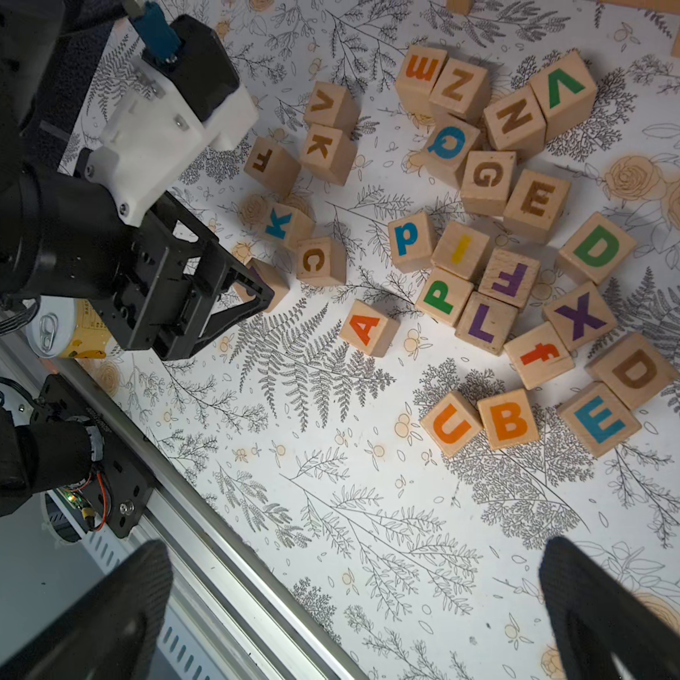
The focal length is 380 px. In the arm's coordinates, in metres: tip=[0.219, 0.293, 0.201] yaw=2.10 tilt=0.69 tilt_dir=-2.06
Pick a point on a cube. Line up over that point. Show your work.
Cube: at (562, 86)
Spot straight below the gripper: (452, 456)
Gap right in the image ≈ 0.070 m
Gap up in the image ≈ 0.213 m
Image right, in the arm's axes = (cos(yaw), sin(yaw)) = (cos(2.10), sin(2.10)) = (-0.505, 0.863)
Image up, in the arm's axes = (-sin(yaw), cos(yaw)) = (-0.863, -0.505)
Move = gap right * image right + gap up * image up = 0.070 * (-0.505, 0.863) + 0.213 * (-0.863, -0.505) = (-0.219, -0.047) m
Target = tip + move = (0.219, 0.293) + (-0.219, -0.047) = (0.000, 0.246) m
Length of the move = sqrt((-0.219)^2 + (-0.047)^2) = 0.224 m
Lined up before moving (within 0.02 m)? 0.224 >= 0.02, so no
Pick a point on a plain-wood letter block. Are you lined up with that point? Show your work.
Plain-wood letter block: at (596, 416)
Spot straight below the gripper: (452, 456)
Gap right in the image ≈ 0.079 m
Gap up in the image ≈ 0.027 m
Image right, in the arm's axes = (cos(yaw), sin(yaw)) = (cos(2.10), sin(2.10)) = (-0.505, 0.863)
Image up, in the arm's axes = (-sin(yaw), cos(yaw)) = (-0.863, -0.505)
Move = gap right * image right + gap up * image up = 0.079 * (-0.505, 0.863) + 0.027 * (-0.863, -0.505) = (-0.063, 0.055) m
Target = tip + move = (0.219, 0.293) + (-0.063, 0.055) = (0.156, 0.348) m
Length of the move = sqrt((-0.063)^2 + 0.055^2) = 0.084 m
Lined up (within 0.02 m)? 0.084 >= 0.02, so no
